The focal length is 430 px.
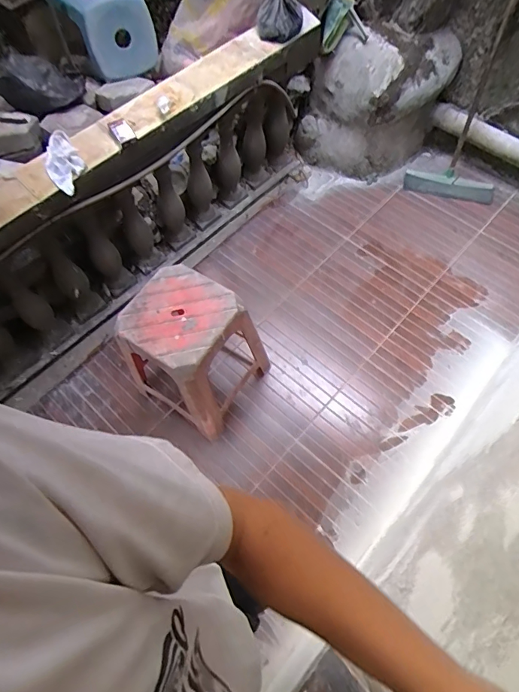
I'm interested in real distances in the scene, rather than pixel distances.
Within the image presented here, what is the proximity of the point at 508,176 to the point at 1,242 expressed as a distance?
1924mm

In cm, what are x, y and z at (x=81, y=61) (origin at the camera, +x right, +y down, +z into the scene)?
(-81.4, -130.2, 198.3)

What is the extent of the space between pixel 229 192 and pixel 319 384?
3.024 ft

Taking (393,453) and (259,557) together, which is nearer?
(259,557)

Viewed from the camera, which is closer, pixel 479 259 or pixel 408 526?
pixel 408 526

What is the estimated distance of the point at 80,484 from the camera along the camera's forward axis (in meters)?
0.23

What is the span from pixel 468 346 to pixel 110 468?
5.220 ft

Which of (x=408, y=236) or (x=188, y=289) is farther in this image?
(x=408, y=236)

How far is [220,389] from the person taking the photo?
162.5 cm

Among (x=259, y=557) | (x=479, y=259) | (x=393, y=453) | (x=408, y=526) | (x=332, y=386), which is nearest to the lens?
(x=259, y=557)

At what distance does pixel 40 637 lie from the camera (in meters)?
0.18

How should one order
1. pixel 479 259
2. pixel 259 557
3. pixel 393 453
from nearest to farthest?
1. pixel 259 557
2. pixel 393 453
3. pixel 479 259

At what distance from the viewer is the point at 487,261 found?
1.71 metres

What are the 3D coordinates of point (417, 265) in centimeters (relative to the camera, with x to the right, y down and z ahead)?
(63.6, -32.5, 174.1)

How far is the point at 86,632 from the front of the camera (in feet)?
0.65

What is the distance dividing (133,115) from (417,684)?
4.606ft

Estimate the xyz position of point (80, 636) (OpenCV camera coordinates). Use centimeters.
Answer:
(-8.0, 13.0, 19.4)

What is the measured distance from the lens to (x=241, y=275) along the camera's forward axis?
179.0 centimetres

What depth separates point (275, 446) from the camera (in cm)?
151.0

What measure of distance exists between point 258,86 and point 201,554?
5.083ft

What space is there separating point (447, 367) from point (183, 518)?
58.40 inches

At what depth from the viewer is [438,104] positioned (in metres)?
1.83

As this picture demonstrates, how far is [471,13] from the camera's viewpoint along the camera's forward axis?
1.53m
